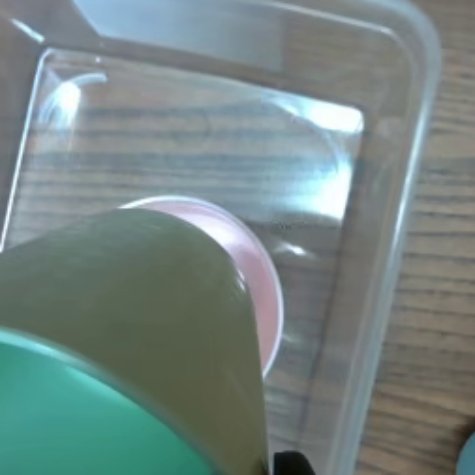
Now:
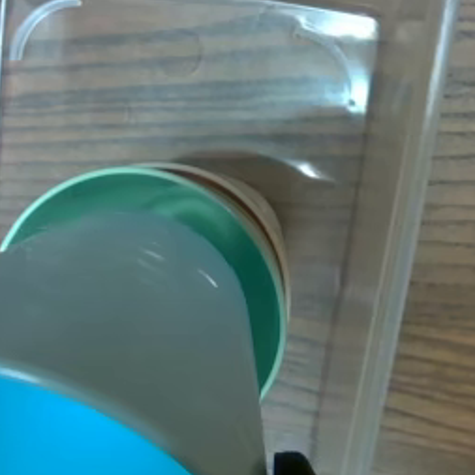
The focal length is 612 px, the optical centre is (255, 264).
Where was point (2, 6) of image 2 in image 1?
[37, 77]
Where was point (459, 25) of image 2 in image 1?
[431, 123]
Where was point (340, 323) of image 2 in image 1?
[318, 378]
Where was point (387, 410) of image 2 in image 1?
[358, 463]
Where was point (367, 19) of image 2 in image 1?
[354, 112]
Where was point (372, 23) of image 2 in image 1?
[359, 116]
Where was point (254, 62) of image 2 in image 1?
[254, 141]
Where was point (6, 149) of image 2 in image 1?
[24, 200]
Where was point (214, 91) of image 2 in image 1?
[218, 163]
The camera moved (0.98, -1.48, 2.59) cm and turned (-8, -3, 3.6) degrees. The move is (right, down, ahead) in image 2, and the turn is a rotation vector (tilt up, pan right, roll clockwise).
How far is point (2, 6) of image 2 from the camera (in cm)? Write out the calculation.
In image 1: (37, 77)
Lens distortion: small
With the camera's turn undone = (37, 77) rotated by (8, 3, -3.6) degrees = (48, -3)
Disparity in x = 48 − 2 = 46 px
Pixels from centre = 48 − 255 = -207 px
Depth = (focal length × move right − pixels from centre × move ahead) / disparity = (612 × 0.98 − (-207) × 2.59) / 46 = (599.76 − (-536.13)) / 46 = 1135.89 / 46 = 24.7 cm
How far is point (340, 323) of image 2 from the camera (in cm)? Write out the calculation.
In image 1: (318, 378)
Lens distortion: small
With the camera's turn undone = (318, 378) rotated by (8, 3, -3.6) degrees = (354, 287)
Disparity in y = 287 − 323 = -36 px
Pixels from centre = 287 − 264 = 23 px
Depth = (focal length × move down − pixels from centre × move ahead) / disparity = (612 × (-1.48) − 23 × 2.59) / (-36) = (-905.76 − 59.57) / (-36) = -965.33 / (-36) = 26.8 cm
